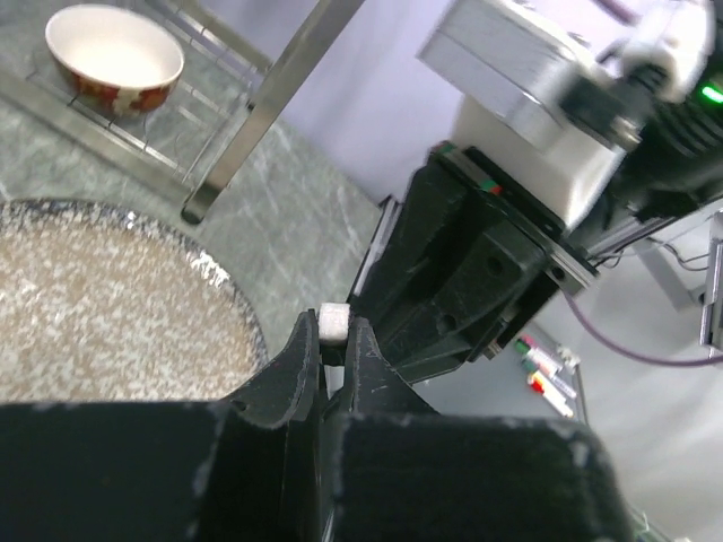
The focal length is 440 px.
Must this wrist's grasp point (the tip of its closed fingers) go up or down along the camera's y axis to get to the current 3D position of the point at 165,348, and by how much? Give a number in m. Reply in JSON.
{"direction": "down", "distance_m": 0.046}

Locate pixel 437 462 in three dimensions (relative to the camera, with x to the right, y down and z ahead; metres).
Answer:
(0.006, 0.013, 0.031)

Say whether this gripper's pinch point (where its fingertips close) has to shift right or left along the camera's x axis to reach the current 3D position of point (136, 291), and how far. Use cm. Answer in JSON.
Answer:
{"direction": "left", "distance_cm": 19.1}

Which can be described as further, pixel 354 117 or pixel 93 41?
pixel 354 117

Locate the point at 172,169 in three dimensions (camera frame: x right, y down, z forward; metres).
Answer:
(-0.209, -0.116, 0.491)

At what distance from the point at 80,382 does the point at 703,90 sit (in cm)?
39.5

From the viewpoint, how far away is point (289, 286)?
52.6cm

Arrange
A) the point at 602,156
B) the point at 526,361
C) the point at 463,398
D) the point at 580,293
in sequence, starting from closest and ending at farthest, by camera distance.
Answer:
the point at 602,156, the point at 580,293, the point at 463,398, the point at 526,361

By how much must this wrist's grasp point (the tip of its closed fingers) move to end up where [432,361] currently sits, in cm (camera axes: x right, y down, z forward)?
(4.0, 2.4, 6.2)

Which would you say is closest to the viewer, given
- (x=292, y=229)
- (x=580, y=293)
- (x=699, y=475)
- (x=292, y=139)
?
(x=580, y=293)

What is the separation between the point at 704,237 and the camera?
689 millimetres

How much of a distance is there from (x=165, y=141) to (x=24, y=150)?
0.145 m

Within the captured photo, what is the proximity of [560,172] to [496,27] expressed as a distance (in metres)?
0.052

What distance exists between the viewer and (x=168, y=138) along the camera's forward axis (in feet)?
1.697

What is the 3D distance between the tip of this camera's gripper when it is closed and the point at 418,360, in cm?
6.5

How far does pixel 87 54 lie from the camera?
430mm

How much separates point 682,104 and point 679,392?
106.3 cm

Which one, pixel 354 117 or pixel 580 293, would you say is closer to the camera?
pixel 580 293

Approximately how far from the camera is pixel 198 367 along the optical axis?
389 millimetres

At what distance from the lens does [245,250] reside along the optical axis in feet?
1.670

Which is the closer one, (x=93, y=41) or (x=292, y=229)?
(x=93, y=41)

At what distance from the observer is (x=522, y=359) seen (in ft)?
2.654

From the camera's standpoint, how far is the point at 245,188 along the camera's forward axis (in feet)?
1.846

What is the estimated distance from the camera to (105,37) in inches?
17.40

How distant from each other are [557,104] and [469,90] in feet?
0.076

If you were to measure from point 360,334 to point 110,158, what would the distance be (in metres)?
0.422

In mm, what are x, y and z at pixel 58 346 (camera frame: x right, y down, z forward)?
(-225, 54, 326)
